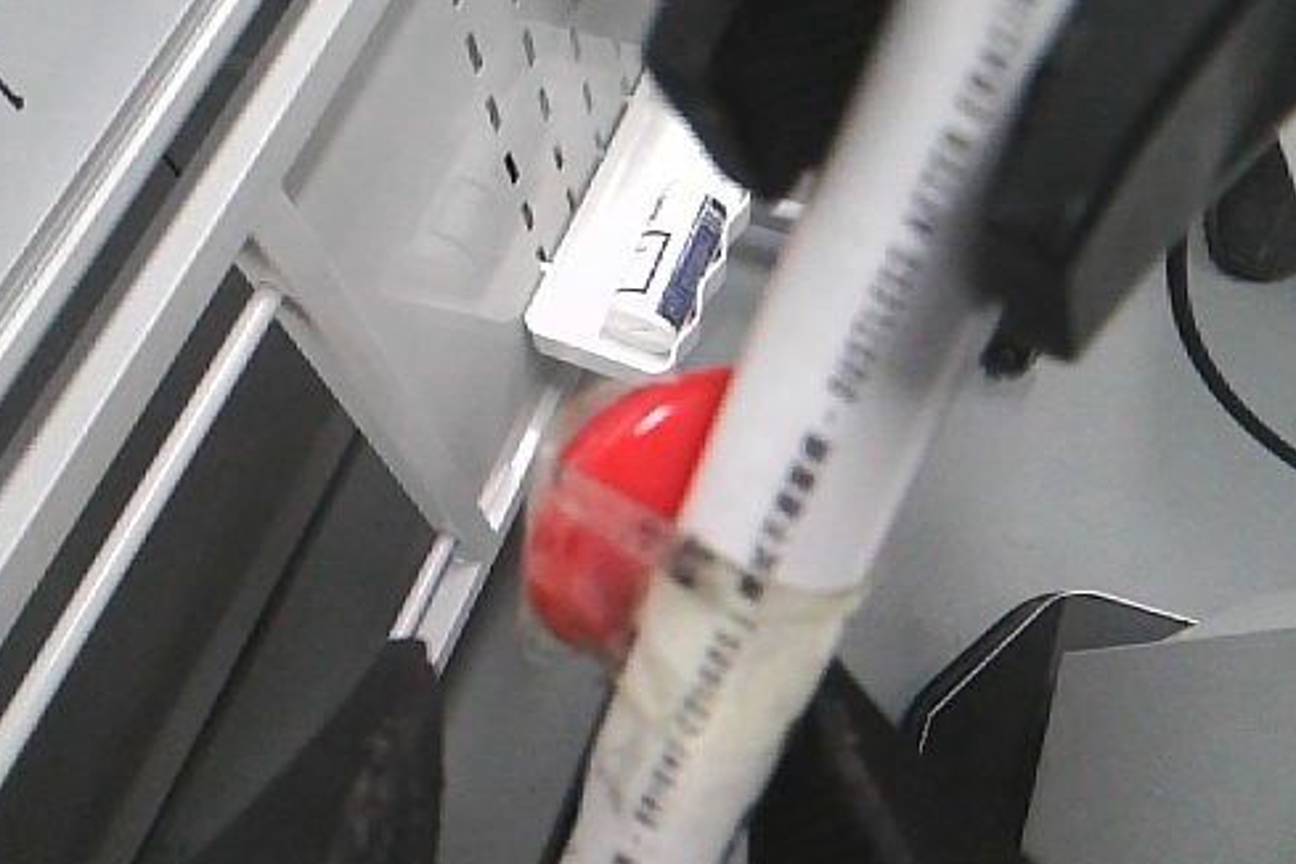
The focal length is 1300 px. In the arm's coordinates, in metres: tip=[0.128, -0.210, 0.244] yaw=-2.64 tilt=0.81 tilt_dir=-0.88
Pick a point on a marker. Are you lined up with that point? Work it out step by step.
Marker: pixel (873, 322)
Where the gripper would land if lowered straight down: (596, 734)
Offset right in the image ≈ 0.023 m
Offset up in the image ≈ 0.016 m
Image right, in the arm's axes = (cos(yaw), sin(yaw)) = (cos(-2.64), sin(-2.64)) = (-0.877, -0.481)
Image up, in the arm's axes = (-sin(yaw), cos(yaw)) = (0.481, -0.877)
Move = offset right × image right + offset up × image up = 0.023 × (-0.877, -0.481) + 0.016 × (0.481, -0.877) = (-0.012, -0.025) m
Goal = tip + move = (0.128, -0.210) + (-0.012, -0.025) = (0.116, -0.235) m
Length of the move = √((-0.012)² + (-0.025)²) = 0.028 m
Lined up (within 0.02 m)? 0.028 ≥ 0.02, so no
